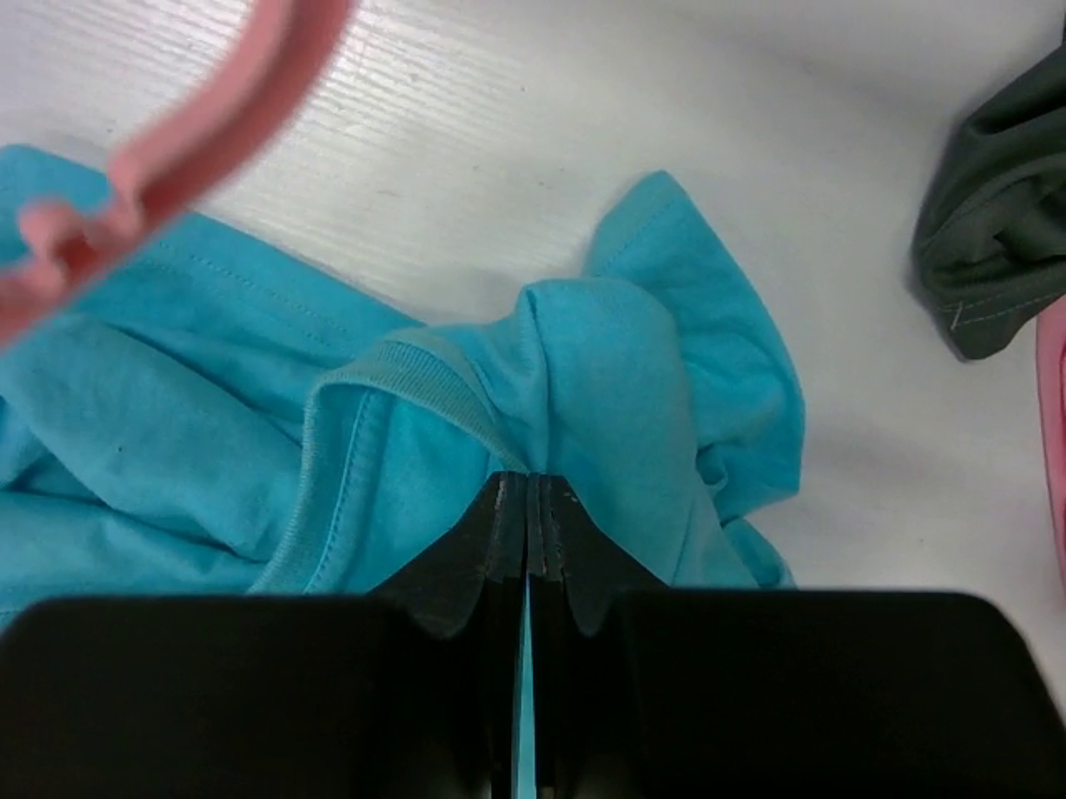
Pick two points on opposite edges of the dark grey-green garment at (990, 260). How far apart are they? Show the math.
Actual span ≈ 7.7 cm
Opposite edges: (990, 100), (990, 353)
Apparent span = 353 - 100 = 253 px
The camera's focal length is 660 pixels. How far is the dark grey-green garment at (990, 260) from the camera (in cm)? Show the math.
Distance from the camera = focal length × actual span / apparent span = 660 × 7.7 / 253 = 20.1 cm
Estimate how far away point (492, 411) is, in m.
0.155
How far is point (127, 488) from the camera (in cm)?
15.6
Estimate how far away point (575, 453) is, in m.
0.157
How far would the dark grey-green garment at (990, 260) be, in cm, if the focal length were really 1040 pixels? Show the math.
Distance from the camera = focal length × actual span / apparent span = 1040 × 7.7 / 253 = 31.7 cm
